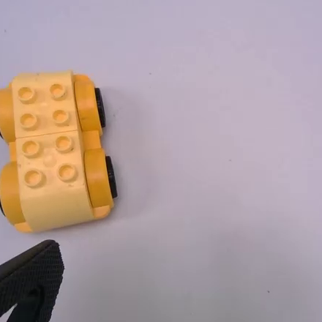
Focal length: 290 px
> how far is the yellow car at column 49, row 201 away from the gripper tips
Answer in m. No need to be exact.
0.09
